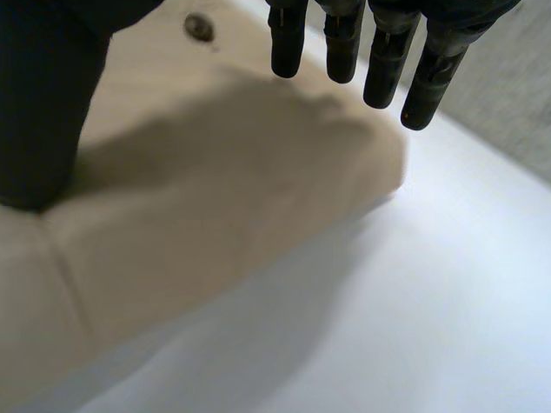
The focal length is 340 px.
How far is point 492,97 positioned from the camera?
1.543 ft

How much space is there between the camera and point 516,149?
469 millimetres

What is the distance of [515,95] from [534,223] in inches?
8.54

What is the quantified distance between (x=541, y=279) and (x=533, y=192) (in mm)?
202

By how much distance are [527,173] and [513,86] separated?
0.12m

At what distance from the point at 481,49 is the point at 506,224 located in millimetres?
295

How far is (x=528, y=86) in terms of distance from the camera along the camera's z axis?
442 mm

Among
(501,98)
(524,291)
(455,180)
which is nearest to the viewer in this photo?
(524,291)

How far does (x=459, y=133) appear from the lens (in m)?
0.47

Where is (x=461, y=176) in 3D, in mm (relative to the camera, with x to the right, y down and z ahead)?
(185, -29, 340)

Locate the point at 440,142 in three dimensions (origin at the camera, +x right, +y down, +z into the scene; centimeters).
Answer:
(19.3, -7.5, 39.9)

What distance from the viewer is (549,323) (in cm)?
21.4

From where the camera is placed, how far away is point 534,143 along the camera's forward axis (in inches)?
17.91

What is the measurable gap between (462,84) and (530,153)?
0.431ft

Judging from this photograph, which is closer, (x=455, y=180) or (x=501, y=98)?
(x=455, y=180)

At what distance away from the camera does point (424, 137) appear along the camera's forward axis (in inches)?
15.22

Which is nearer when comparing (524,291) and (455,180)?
(524,291)

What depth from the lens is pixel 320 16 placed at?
597 millimetres

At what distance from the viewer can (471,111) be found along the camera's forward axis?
491mm

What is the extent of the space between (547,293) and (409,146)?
6.72 inches

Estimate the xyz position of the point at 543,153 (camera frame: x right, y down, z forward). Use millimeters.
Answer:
(356, -70, 452)

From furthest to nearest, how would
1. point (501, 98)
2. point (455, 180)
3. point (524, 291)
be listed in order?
1. point (501, 98)
2. point (455, 180)
3. point (524, 291)
